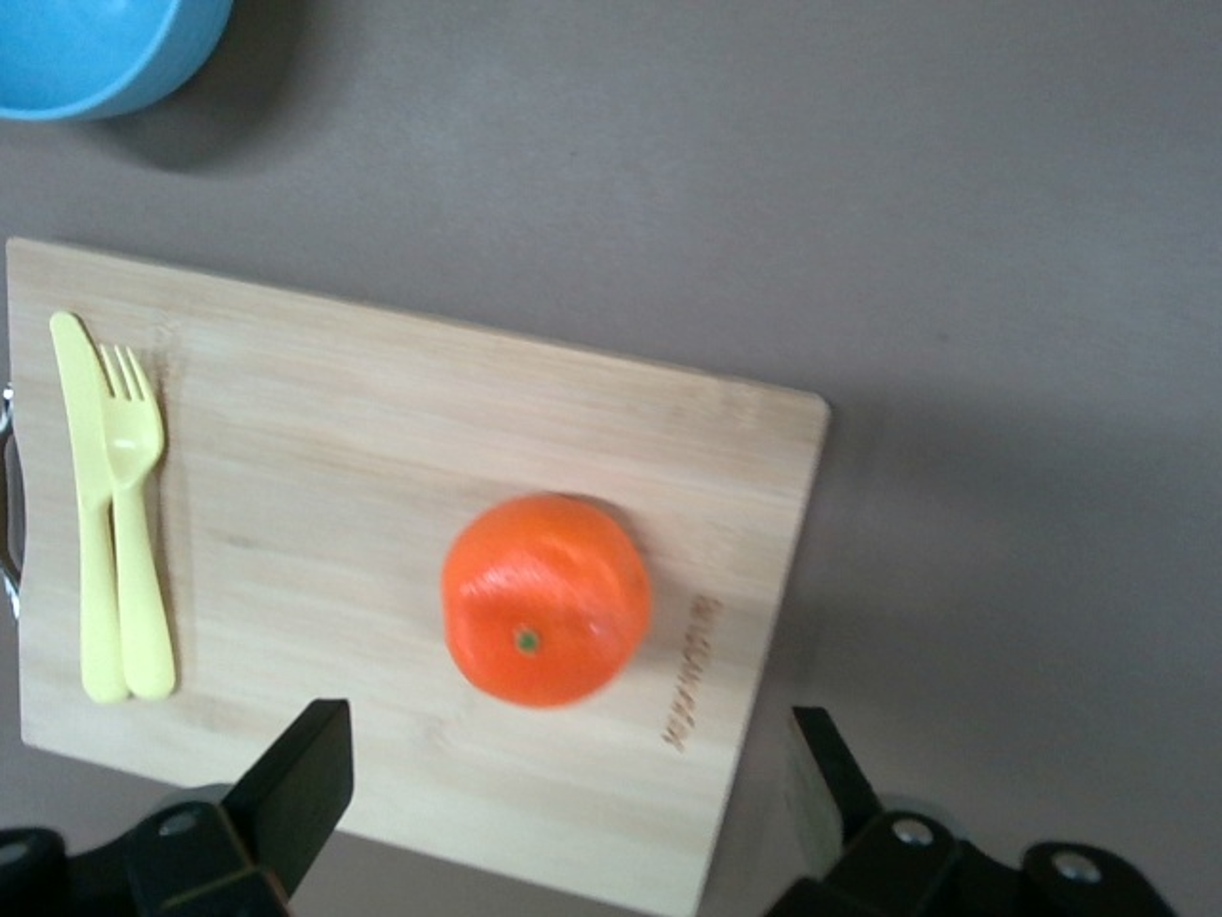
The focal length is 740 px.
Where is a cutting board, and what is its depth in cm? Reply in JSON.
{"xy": [340, 434], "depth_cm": 29.5}
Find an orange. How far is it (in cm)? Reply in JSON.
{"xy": [545, 581], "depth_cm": 24.2}
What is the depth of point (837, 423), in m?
0.283
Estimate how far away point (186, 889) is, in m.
0.091
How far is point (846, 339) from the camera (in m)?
0.276
